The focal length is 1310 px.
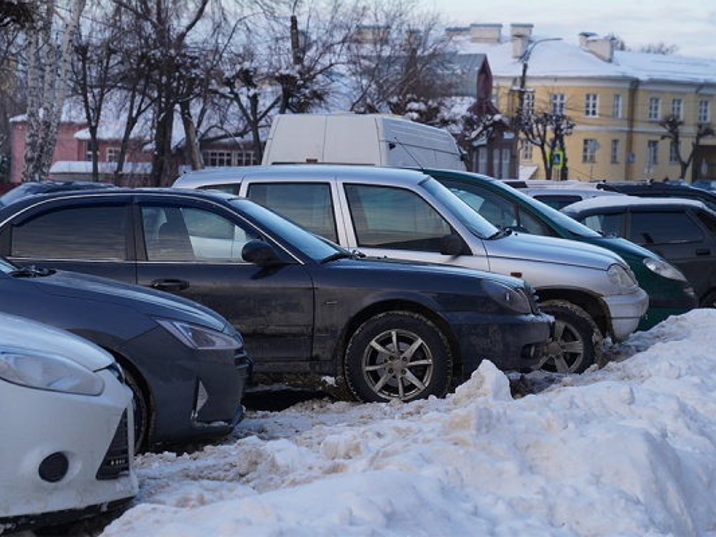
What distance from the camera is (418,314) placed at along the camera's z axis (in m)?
8.90

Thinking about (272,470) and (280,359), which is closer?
(272,470)

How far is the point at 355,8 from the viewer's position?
46.9m

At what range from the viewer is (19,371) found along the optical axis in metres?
5.09

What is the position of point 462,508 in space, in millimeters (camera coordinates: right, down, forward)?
(419, 959, 5219)

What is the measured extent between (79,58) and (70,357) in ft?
122

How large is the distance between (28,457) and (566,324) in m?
6.33

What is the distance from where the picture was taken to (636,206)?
15.3 m

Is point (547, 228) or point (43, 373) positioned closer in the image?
point (43, 373)

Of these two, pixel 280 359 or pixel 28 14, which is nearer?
pixel 280 359

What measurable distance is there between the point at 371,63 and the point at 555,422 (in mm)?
45350

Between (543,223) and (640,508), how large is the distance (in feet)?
23.3

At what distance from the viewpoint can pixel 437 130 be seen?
18897 mm

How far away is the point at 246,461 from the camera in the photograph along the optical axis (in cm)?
622

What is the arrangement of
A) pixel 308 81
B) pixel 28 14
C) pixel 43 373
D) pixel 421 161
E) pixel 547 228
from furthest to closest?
1. pixel 308 81
2. pixel 28 14
3. pixel 421 161
4. pixel 547 228
5. pixel 43 373

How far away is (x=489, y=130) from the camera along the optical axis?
60.9m

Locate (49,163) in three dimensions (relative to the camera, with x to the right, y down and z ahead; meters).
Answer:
(-7.93, -2.71, 33.57)

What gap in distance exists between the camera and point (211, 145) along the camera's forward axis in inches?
2377

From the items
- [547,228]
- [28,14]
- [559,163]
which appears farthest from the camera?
[559,163]

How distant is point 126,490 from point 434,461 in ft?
4.37

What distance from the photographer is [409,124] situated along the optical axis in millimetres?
17354

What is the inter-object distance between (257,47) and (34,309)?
36.1 m

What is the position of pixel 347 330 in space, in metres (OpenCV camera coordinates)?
(-0.07, 0.43, 8.90)
